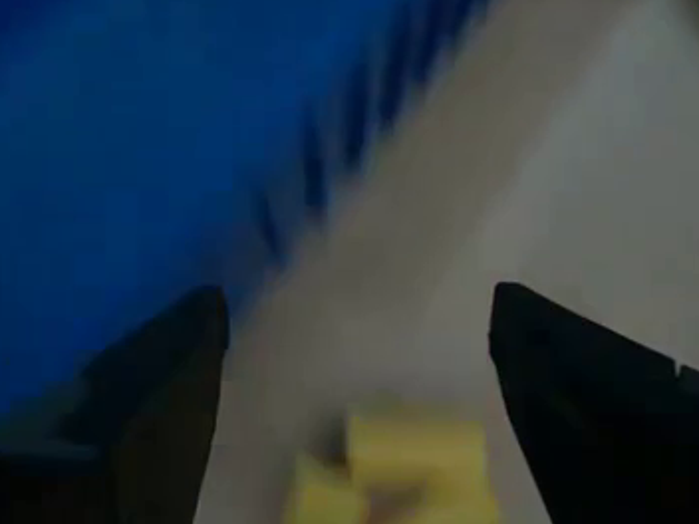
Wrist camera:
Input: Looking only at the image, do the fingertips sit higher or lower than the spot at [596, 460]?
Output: The fingertips are higher in the image.
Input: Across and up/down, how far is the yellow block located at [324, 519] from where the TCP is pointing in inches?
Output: It needs 0.0 inches left and 6.3 inches down.
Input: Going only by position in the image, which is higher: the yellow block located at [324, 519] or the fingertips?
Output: The fingertips are higher in the image.
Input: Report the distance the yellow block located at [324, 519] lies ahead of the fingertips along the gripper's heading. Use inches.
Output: Estimated 4.4 inches.
